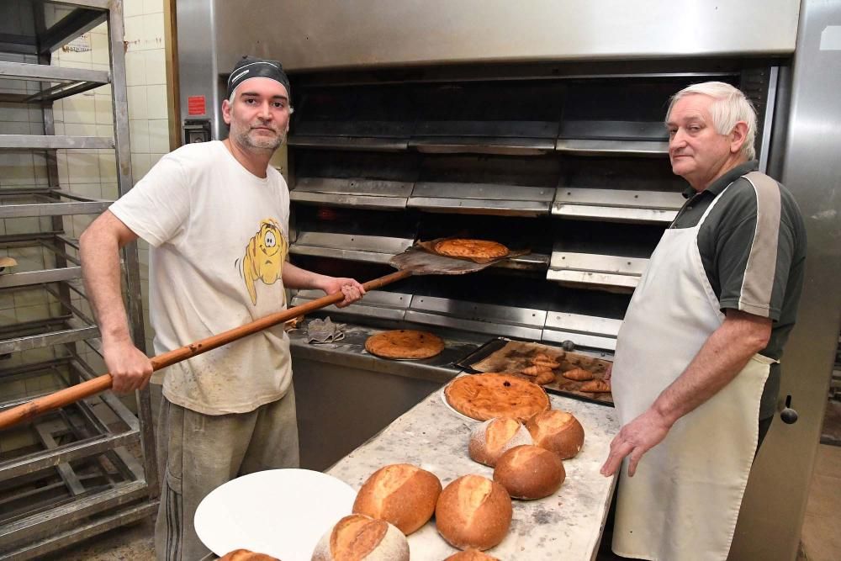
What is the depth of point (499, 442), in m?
1.49
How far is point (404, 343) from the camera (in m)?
2.58
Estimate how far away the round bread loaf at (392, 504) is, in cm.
118.3
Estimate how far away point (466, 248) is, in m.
2.50
